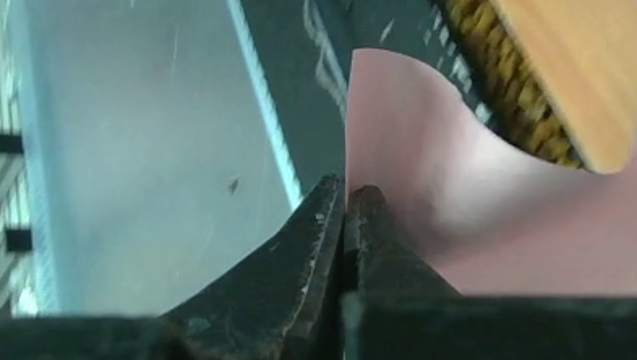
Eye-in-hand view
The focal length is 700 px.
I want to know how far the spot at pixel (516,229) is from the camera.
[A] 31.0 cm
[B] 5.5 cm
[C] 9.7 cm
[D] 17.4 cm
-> [D]
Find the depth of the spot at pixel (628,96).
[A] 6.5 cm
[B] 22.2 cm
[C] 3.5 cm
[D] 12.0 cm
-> [B]
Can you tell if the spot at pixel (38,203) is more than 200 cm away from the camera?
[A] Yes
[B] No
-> [B]
